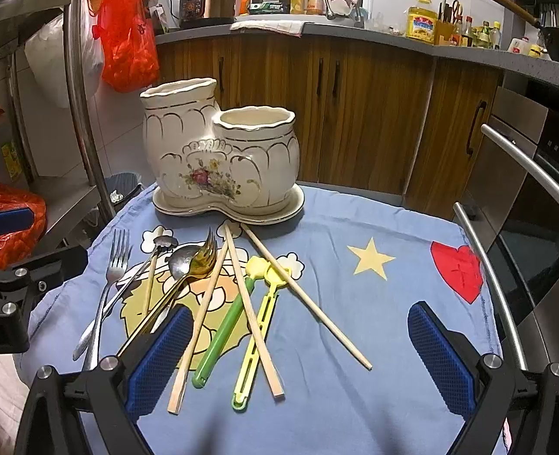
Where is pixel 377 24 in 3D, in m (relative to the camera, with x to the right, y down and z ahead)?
(0.487, -1.069, 1.027)

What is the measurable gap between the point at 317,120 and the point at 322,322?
974mm

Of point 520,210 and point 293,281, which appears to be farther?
point 520,210

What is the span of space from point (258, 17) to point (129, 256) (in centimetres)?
156.6

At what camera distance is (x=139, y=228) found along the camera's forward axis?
29.4 cm

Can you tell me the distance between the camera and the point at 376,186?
1.16m

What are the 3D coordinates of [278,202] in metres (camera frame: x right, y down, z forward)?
(-0.001, -0.026, 0.279)

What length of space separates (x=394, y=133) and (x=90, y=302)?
1.11 m

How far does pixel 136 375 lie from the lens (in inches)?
2.42

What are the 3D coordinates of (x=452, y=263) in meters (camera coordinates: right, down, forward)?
(0.191, 0.039, 0.250)

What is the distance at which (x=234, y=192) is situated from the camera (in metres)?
0.26

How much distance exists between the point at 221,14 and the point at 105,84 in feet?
2.02

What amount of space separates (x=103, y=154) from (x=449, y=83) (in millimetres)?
1268

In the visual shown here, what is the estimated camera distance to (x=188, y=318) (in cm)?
10.6

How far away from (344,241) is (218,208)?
14.2cm

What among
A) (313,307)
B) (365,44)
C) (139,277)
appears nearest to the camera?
(313,307)

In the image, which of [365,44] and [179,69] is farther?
[179,69]

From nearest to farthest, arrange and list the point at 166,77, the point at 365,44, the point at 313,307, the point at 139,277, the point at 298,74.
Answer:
the point at 313,307
the point at 139,277
the point at 365,44
the point at 298,74
the point at 166,77

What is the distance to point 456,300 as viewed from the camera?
0.699 ft

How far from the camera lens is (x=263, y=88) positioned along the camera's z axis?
3.216ft

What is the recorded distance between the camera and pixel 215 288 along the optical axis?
234 mm

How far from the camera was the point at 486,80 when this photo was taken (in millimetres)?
432
